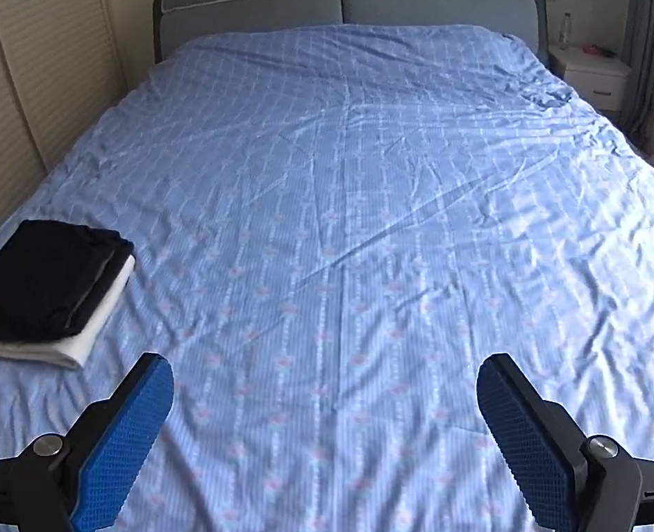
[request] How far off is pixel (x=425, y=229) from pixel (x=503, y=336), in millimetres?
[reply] Just about 252 millimetres.
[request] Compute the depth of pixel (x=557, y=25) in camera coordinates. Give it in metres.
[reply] That's 1.799 metres.
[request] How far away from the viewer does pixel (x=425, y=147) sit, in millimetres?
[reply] 945 millimetres.
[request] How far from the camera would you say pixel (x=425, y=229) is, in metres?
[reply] Maybe 0.744 metres.
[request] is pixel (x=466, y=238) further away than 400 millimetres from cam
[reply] Yes
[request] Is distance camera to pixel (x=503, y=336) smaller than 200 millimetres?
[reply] No
